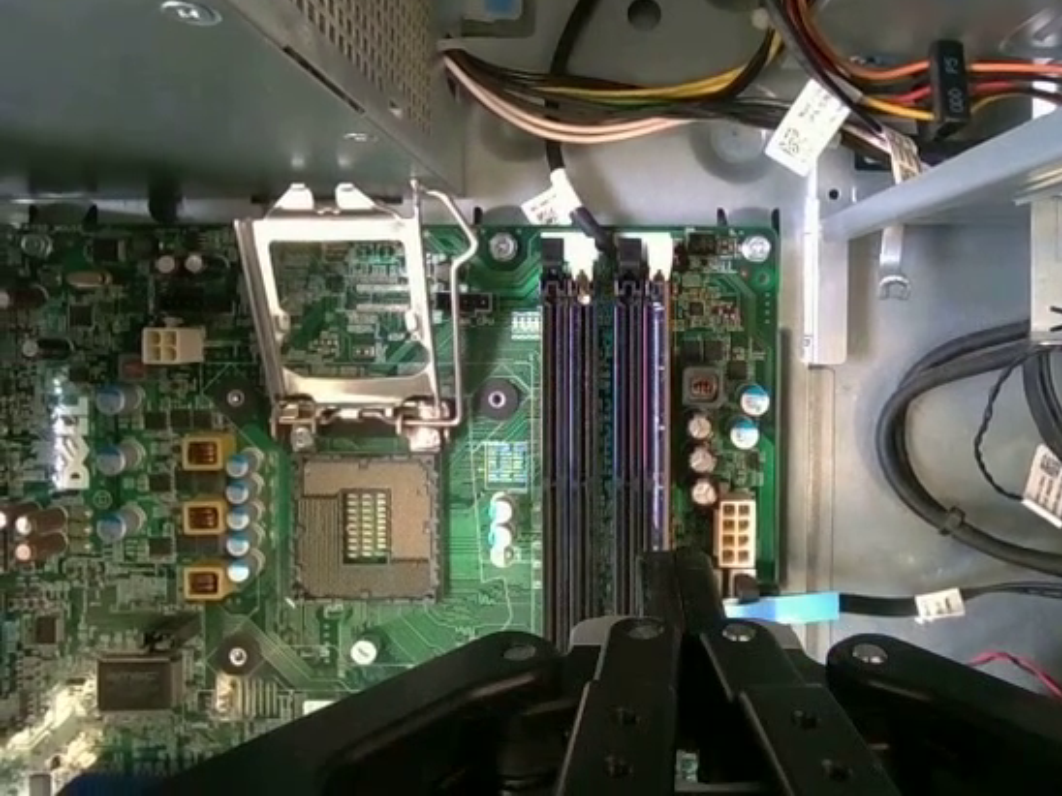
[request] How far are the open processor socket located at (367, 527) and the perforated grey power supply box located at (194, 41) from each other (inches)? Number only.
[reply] 6.1
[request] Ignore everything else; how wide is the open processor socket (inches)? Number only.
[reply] 1.6
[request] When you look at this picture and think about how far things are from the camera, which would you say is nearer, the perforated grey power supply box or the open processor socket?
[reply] perforated grey power supply box
